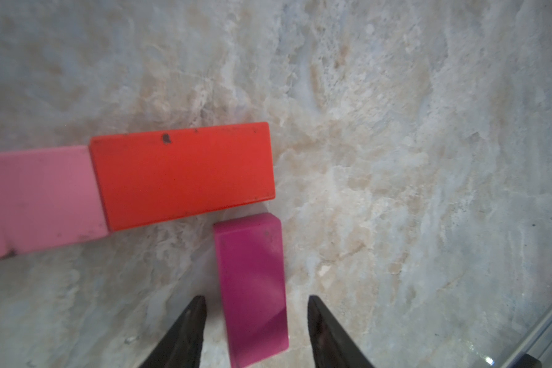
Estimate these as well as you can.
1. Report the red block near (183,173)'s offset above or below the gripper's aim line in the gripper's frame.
The up/down move of the end effector in its own frame that lines it up with the red block near (183,173) is 0.058 m up.
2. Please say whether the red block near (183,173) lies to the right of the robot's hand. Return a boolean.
false
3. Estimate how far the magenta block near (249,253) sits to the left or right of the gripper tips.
Centering the tool tip on the magenta block near (249,253) calls for a sideways translation of 0.003 m to the left.
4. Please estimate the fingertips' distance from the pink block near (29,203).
Distance from the claw tips to the pink block near (29,203) is estimated at 0.090 m.
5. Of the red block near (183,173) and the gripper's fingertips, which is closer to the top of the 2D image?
The red block near (183,173) is closer to the top edge than the gripper's fingertips.
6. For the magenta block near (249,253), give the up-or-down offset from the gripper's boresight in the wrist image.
The up/down offset of the magenta block near (249,253) from the tool axis, in the end effector's frame, is 0.024 m up.
